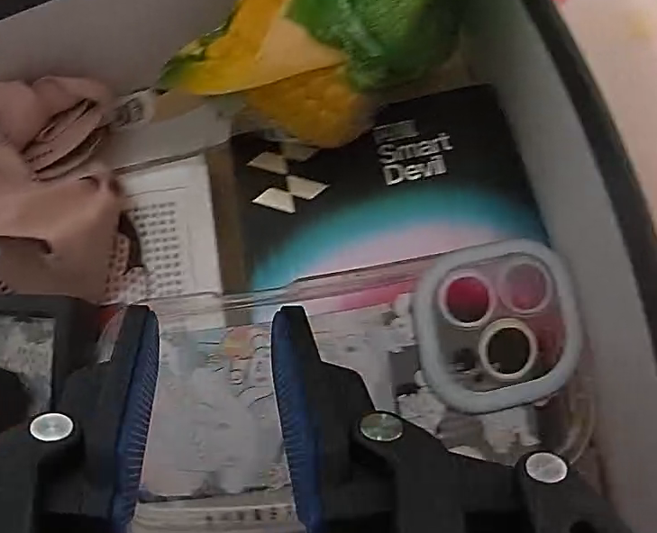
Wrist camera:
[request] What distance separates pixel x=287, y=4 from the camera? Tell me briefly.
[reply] Pixel x=287, y=4 appears at a camera distance of 142 mm.
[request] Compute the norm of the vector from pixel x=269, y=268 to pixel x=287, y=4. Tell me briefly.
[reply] The estimated distance from pixel x=287, y=4 to pixel x=269, y=268 is 84 mm.
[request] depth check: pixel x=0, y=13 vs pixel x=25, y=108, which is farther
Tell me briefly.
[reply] Of pixel x=0, y=13 and pixel x=25, y=108, the camera is farther from pixel x=25, y=108.
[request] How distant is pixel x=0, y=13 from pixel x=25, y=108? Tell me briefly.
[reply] Straight-line distance, pixel x=25, y=108 to pixel x=0, y=13: 42 mm.
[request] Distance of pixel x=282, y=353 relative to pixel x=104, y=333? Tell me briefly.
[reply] The distance of pixel x=104, y=333 from pixel x=282, y=353 is about 95 mm.
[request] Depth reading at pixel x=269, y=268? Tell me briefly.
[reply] In this image, the depth of pixel x=269, y=268 is roughly 182 mm.
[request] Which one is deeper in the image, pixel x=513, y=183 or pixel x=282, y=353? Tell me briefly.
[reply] Between pixel x=282, y=353 and pixel x=513, y=183, the more distant from the lens is pixel x=513, y=183.
